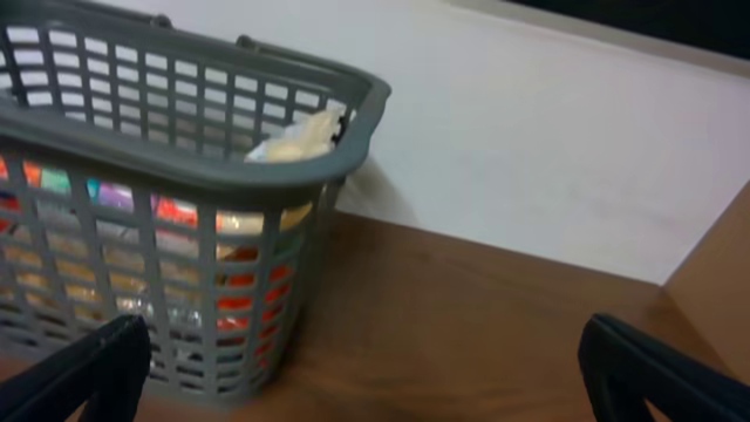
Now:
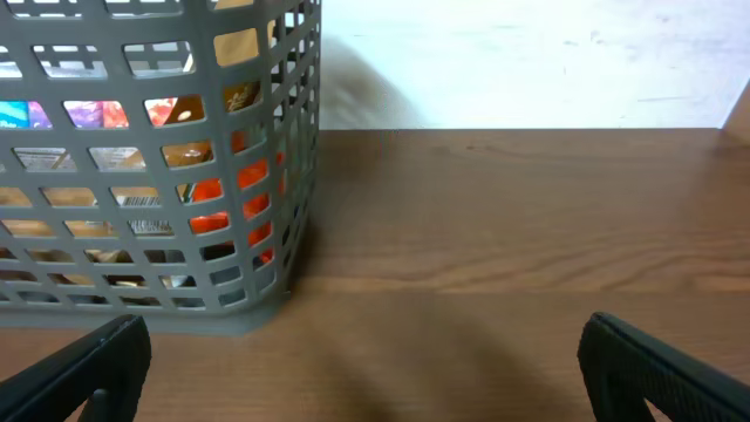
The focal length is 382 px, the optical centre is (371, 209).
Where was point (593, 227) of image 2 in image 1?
[532, 366]
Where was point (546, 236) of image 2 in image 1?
[492, 366]
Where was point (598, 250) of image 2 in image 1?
[530, 389]
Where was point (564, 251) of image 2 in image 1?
[502, 385]
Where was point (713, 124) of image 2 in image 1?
[655, 280]
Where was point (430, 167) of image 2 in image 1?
[411, 271]
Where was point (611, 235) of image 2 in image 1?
[544, 376]
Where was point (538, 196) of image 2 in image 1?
[494, 323]
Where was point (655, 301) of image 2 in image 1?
out of view
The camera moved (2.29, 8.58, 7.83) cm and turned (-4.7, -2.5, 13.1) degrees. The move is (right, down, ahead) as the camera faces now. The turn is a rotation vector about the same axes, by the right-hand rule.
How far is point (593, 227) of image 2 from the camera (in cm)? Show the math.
In image 1: (532, 366)
Lens distortion: small
With the camera's turn undone = (532, 366) rotated by (4.7, 2.5, -13.1) degrees = (575, 292)
Parallax in y = 292 - 227 = 65 px
Pixels from centre = 292 - 209 = 83 px
Depth = (focal length × move down - pixels from centre × move ahead) / parallax = (382 × 8.58 - 83 × 7.83) / 65 = (3277.56 - 649.89) / 65 = 2627.67 / 65 = 40.4 cm
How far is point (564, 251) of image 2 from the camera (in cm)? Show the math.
In image 1: (502, 385)
Lens distortion: small
With the camera's turn undone = (502, 385) rotated by (4.7, 2.5, -13.1) degrees = (549, 316)
Parallax in y = 316 - 251 = 65 px
Pixels from centre = 316 - 209 = 107 px
Depth = (focal length × move down - pixels from centre × move ahead) / parallax = (382 × 8.58 - 107 × 7.83) / 65 = (3277.56 - 837.81) / 65 = 2439.75 / 65 = 37.5 cm
